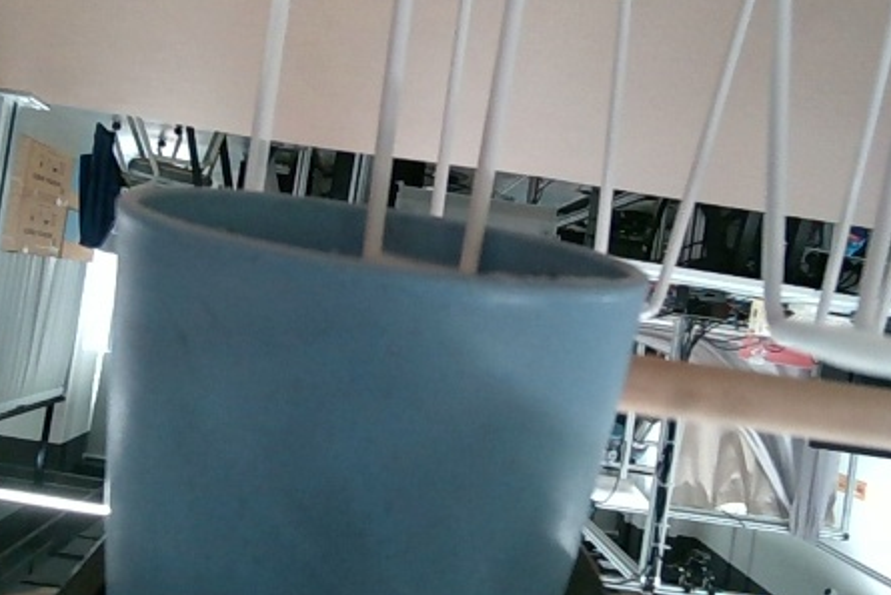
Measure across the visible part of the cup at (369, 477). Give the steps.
Actual size ~ 6.8 cm
Edges: (107, 463), (589, 490)
Size in pixels = sqrt((589 - 107)**2 + (490 - 463)**2) = 483 px
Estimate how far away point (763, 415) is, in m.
0.174
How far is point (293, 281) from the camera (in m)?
0.087
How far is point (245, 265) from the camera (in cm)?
8.9
